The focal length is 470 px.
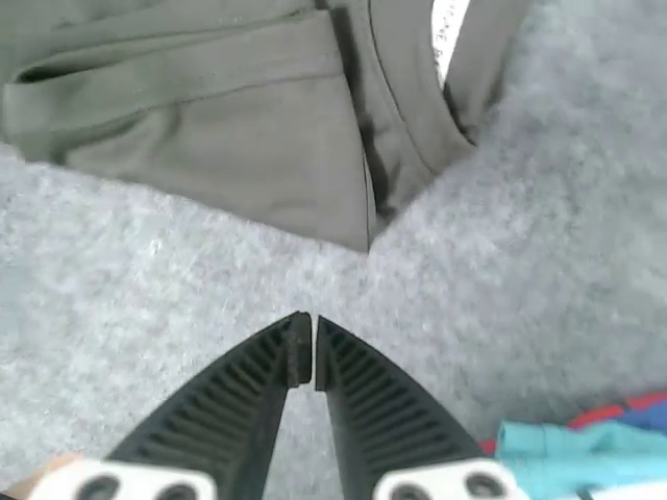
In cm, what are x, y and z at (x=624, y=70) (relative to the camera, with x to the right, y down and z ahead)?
(10.8, -7.0, 18.1)

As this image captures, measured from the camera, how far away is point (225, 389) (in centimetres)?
10.0

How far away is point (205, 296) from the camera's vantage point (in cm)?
21.5

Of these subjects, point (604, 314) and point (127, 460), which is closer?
point (127, 460)

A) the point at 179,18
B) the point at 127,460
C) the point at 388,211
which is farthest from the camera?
the point at 388,211

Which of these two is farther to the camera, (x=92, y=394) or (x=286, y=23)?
(x=92, y=394)

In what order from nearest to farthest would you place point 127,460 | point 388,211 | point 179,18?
point 127,460 → point 179,18 → point 388,211

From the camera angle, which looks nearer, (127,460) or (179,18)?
(127,460)

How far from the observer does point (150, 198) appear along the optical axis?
0.649 ft

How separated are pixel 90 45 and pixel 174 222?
0.073 m

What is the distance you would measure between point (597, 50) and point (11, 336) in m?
0.279

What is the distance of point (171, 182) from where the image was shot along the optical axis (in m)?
0.195

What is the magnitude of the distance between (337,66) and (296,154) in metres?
0.037

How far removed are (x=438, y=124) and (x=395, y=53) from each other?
1.22 inches

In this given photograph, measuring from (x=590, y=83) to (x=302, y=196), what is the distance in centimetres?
12.1

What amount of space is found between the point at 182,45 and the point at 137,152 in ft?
0.152

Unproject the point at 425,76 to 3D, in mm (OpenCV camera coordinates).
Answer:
(31, -66, 179)

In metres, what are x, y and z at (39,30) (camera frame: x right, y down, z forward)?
(-0.113, -0.081, 0.173)

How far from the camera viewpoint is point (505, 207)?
7.90 inches

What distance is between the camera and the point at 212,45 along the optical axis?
176mm

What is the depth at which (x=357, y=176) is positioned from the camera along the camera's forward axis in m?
0.188

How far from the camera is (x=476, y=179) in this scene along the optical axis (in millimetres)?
196

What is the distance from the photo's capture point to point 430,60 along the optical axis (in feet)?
0.581
